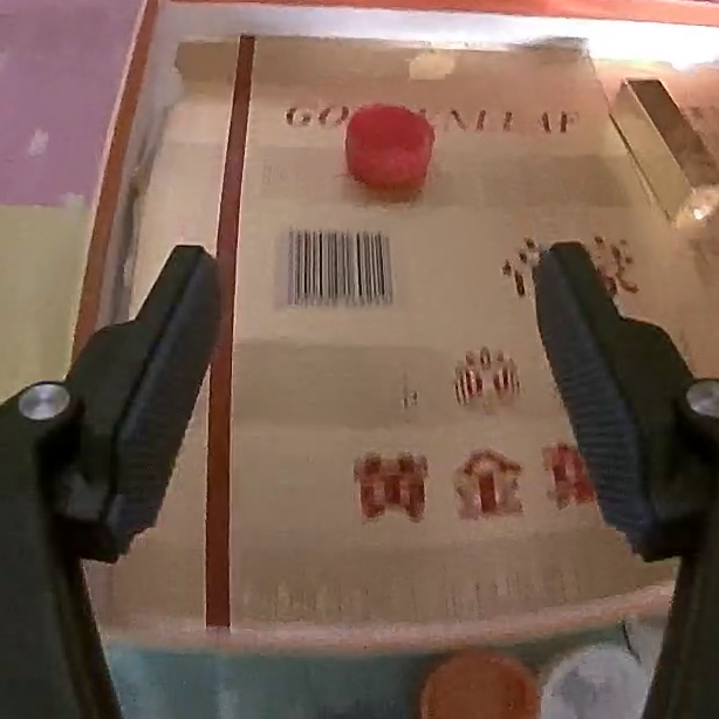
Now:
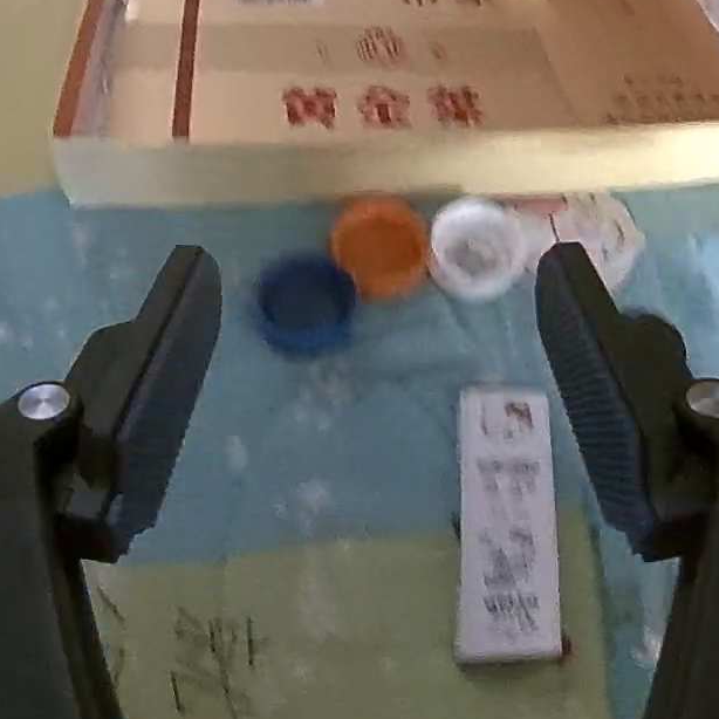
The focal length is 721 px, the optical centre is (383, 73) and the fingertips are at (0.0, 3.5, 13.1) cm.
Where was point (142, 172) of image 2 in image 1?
[174, 632]
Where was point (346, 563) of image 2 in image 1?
out of view
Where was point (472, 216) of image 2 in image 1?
[594, 667]
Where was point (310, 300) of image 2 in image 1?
out of view
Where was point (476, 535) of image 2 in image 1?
out of view
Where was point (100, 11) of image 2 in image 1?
[98, 302]
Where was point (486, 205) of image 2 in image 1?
[611, 643]
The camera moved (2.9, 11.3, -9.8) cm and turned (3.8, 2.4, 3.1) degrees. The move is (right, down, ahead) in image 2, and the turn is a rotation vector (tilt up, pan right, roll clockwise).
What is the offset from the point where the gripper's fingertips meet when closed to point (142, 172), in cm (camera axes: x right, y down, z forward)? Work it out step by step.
Same point in image 1: (174, 632)
Lens distortion: too large to triangulate
Depth by eye ≈ 21.2 cm
Right of the camera ≈ -7.4 cm
Down from the camera ≈ 3.1 cm
From the fingertips = (right, down, depth) - fingertips = (-7.4, 3.1, 21.2) - (0.0, 3.5, 13.1) = (-7.4, -0.4, 8.1) cm
Between the fingers? no
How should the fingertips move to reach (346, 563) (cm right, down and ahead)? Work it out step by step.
Same point in image 1: out of view, so can't triangulate
Depth by eye ≈ 15.0 cm
Right of the camera ≈ -0.9 cm
Down from the camera ≈ 12.3 cm
From the fingertips = (right, down, depth) - fingertips = (-0.9, 12.3, 15.0) - (0.0, 3.5, 13.1) = (-0.9, 8.8, 1.9) cm
Between the fingers? no
